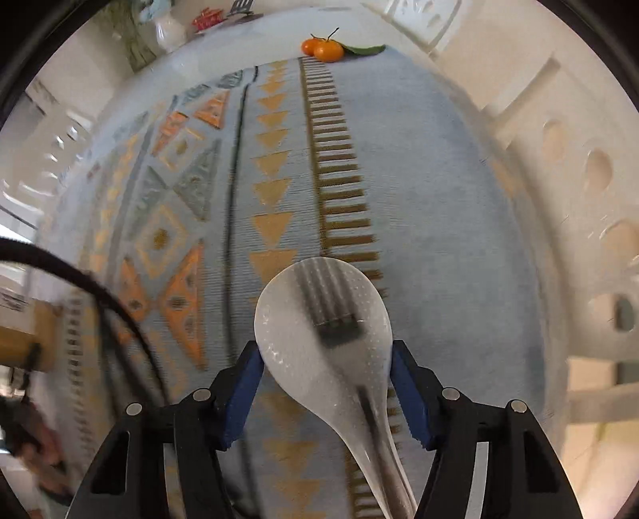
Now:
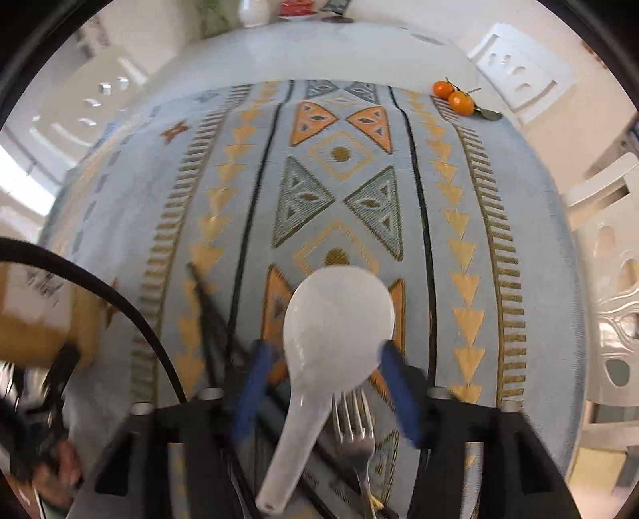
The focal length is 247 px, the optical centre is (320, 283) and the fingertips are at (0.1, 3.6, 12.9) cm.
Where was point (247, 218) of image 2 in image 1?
[115, 225]
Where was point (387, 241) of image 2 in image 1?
[196, 208]
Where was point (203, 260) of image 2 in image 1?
[96, 265]
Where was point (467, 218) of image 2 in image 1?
[287, 155]
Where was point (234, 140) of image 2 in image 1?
[121, 166]
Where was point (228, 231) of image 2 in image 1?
[108, 239]
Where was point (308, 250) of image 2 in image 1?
[144, 236]
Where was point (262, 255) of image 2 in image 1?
[122, 250]
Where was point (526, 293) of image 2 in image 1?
[377, 214]
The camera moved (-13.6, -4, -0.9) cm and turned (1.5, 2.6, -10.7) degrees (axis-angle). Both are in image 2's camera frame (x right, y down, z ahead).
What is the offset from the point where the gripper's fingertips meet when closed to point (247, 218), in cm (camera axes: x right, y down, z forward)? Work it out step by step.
Same point in image 1: (115, 225)
Lens distortion: too large to triangulate
Depth ≈ 17.6 cm
Right of the camera ≈ -5.6 cm
Down from the camera ≈ -4.9 cm
Offset = (right, down, depth) − fingertips = (-5.6, -4.9, 17.6) − (0.1, 3.6, 12.9) = (-5.7, -8.5, 4.7) cm
Between the fingers? no
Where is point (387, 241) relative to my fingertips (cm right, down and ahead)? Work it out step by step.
Same point in image 1: (196, 208)
Lens distortion: too large to triangulate
Depth ≈ 16.8 cm
Right of the camera ≈ 4.7 cm
Down from the camera ≈ -3.0 cm
Offset = (right, down, depth) − fingertips = (4.7, -3.0, 16.8) − (0.1, 3.6, 12.9) = (4.6, -6.6, 3.9) cm
Between the fingers? no
